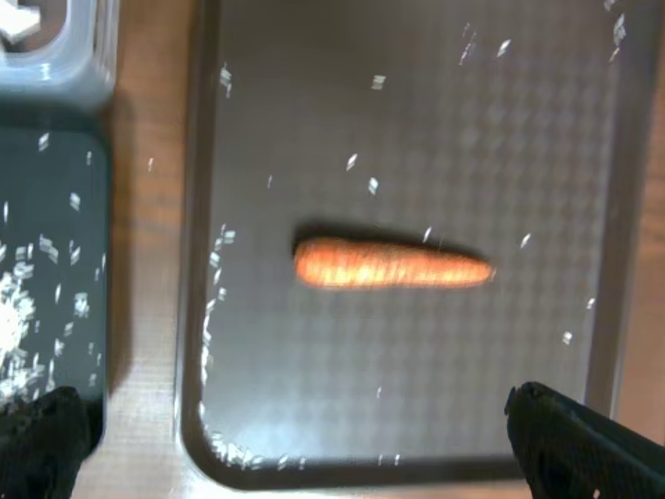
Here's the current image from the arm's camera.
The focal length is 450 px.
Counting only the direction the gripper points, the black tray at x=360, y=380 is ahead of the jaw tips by 15.4 cm.
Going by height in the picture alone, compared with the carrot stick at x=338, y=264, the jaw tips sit lower.
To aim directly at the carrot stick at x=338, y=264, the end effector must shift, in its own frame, down.
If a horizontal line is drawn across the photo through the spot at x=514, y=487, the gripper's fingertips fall above it.
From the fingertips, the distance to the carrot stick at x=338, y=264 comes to 17.5 cm.
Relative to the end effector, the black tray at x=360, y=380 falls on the right.
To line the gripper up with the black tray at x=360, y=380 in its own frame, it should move 4.4 cm right and 13.2 cm down.
